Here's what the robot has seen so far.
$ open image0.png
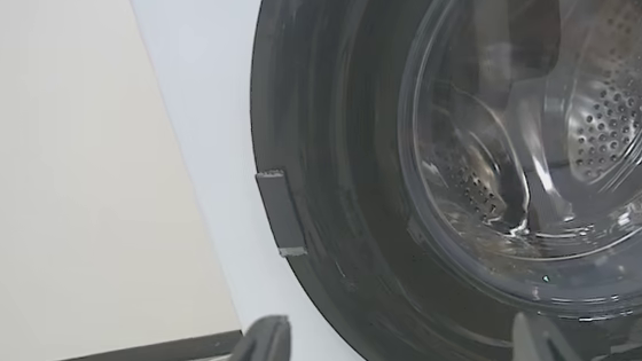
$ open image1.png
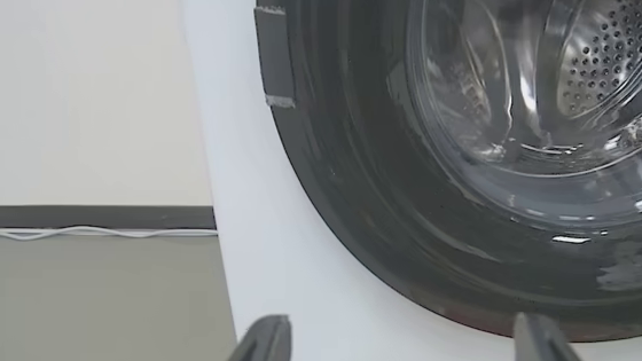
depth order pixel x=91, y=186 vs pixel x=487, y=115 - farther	Pixel x=91, y=186.
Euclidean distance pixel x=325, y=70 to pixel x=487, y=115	147 mm.
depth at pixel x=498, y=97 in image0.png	434 mm.
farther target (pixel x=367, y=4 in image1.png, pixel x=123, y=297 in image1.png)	Pixel x=123, y=297 in image1.png.
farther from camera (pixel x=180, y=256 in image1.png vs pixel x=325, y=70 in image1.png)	Pixel x=180, y=256 in image1.png.
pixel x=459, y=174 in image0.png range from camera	446 mm.
